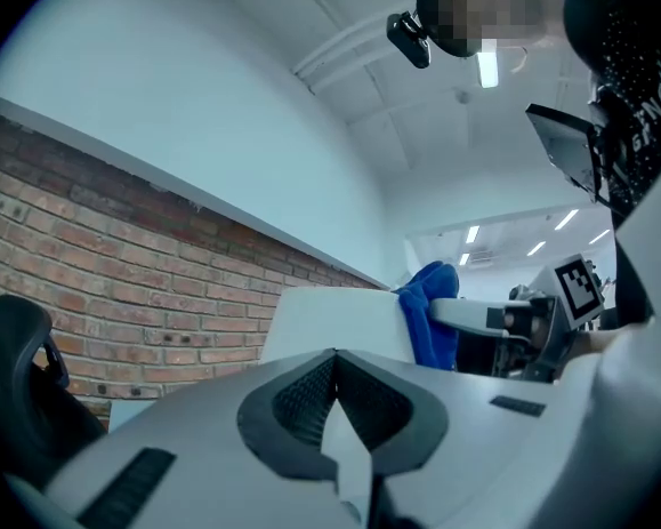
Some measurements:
### What's the distance to point [353, 361] from the camera position? Tell me briefly.
In this image, the depth of point [353, 361] is roughly 0.093 m.

### In terms of depth, which comes first from the camera: point [250, 306] or point [320, 279]? Tell me briefly.
Of point [250, 306] and point [320, 279], the lower depth value goes to point [250, 306].

### Compute the depth of point [304, 263] in camera coordinates. Tell me briefly.
Seen from the camera, point [304, 263] lies at a depth of 1.016 m.

